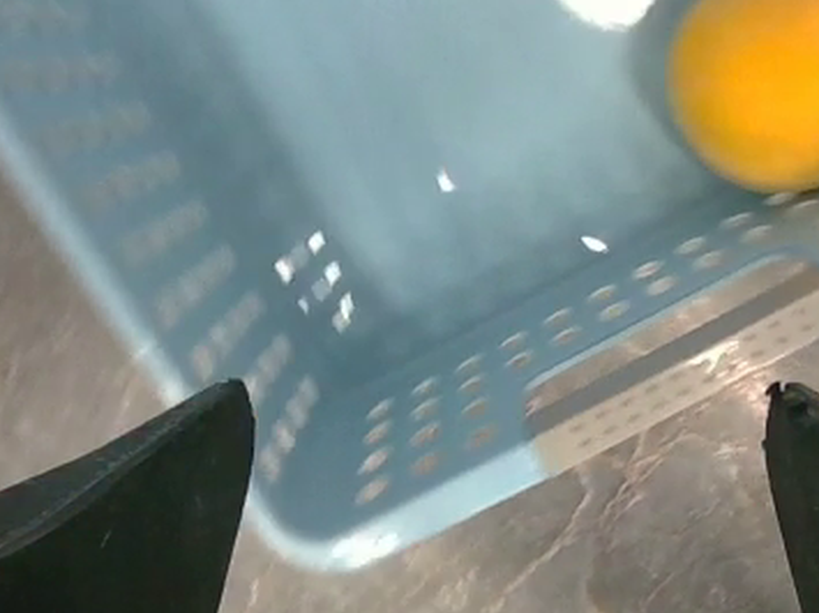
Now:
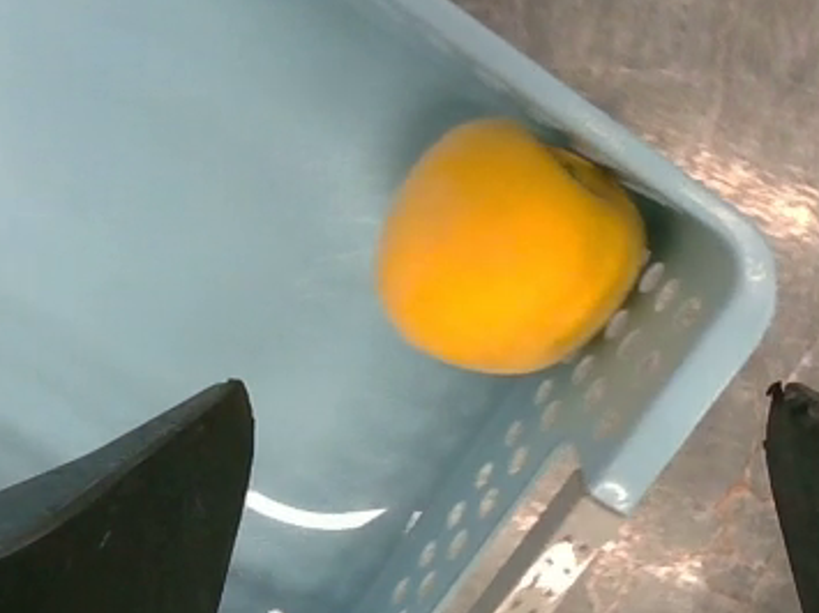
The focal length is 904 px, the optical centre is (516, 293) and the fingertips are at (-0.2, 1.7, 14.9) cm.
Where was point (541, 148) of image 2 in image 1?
out of view
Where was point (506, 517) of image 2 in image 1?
[673, 307]
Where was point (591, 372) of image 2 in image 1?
out of view
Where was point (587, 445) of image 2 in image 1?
out of view
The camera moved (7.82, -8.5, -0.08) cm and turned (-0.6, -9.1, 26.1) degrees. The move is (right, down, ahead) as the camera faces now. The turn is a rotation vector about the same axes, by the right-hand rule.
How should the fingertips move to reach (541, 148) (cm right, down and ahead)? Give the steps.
Match in image 1: out of view, so can't triangulate
Depth by eye ~ 20.6 cm
Right of the camera = (x - centre x) * depth / focal length = (541 - 516) * 20.6 / 904 = 0.6 cm
Down from the camera = (y - centre y) * depth / focal length = (148 - 293) * 20.6 / 904 = -3.3 cm
Offset = (right, down, depth) - fingertips = (0.6, -3.3, 20.6) - (-0.2, 1.7, 14.9) = (0.8, -5.0, 5.7) cm
Is that point where the fingertips would close? no
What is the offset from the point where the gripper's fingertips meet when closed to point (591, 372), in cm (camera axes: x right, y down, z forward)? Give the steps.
Match in image 1: out of view, so can't triangulate
Depth by eye ~ 22.3 cm
Right of the camera = (x - centre x) * depth / focal length = (591 - 516) * 22.3 / 904 = 1.9 cm
Down from the camera = (y - centre y) * depth / focal length = (372 - 293) * 22.3 / 904 = 1.9 cm
Offset = (right, down, depth) - fingertips = (1.9, 1.9, 22.3) - (-0.2, 1.7, 14.9) = (2.1, 0.2, 7.4) cm
Is that point where the fingertips would close? no
